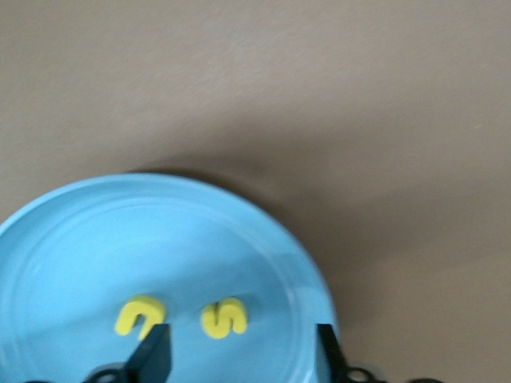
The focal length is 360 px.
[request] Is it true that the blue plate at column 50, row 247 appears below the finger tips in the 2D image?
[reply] no
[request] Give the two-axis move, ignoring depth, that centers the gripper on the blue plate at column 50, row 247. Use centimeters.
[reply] 10.2cm left, then 3.8cm up
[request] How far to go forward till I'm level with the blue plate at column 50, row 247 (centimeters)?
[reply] around 2.4cm
